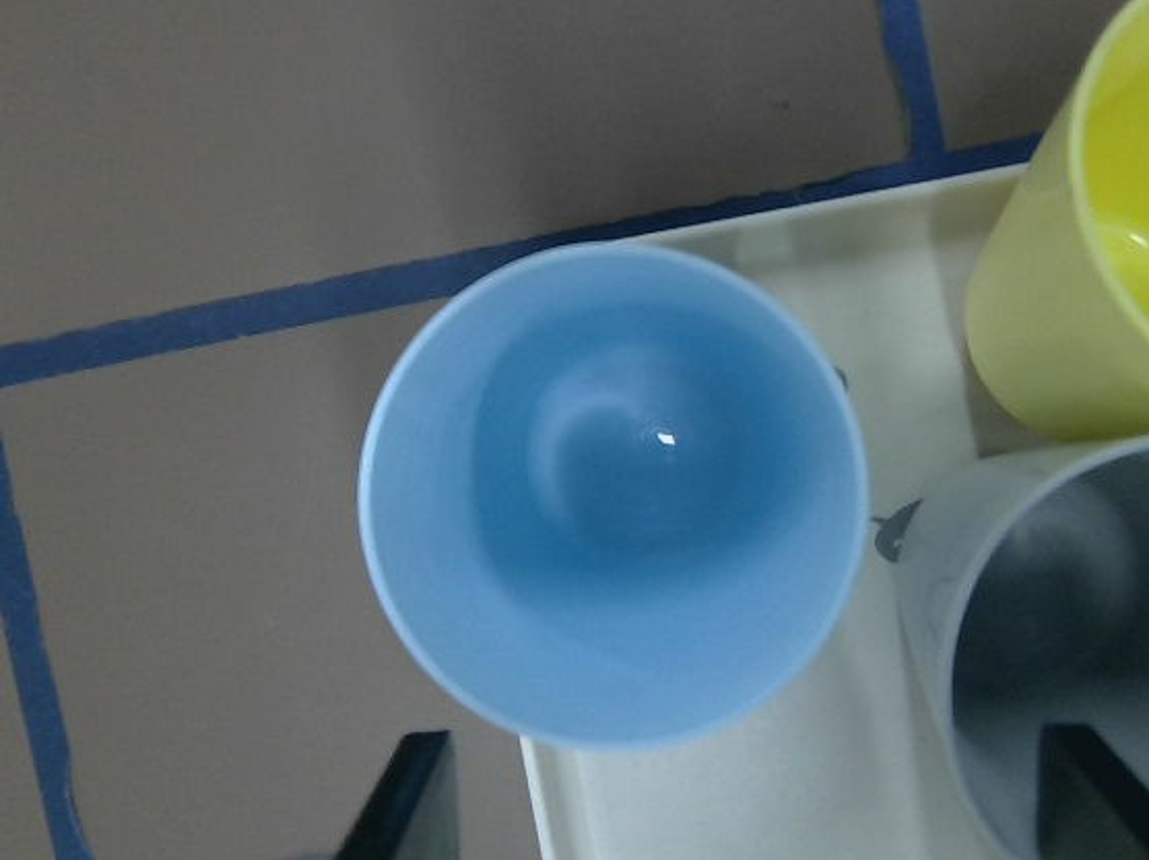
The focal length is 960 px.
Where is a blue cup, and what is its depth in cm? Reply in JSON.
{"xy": [611, 489], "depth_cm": 21.8}
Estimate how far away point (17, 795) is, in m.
0.232
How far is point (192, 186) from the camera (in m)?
0.227
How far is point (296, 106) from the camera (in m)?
0.226
